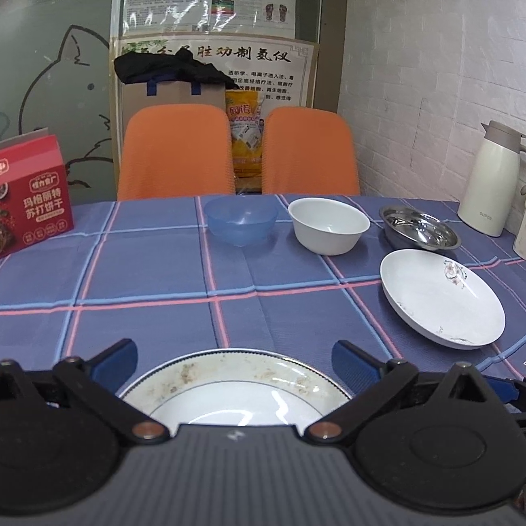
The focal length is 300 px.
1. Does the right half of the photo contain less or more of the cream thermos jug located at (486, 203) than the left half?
more
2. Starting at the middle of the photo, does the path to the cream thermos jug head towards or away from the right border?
towards
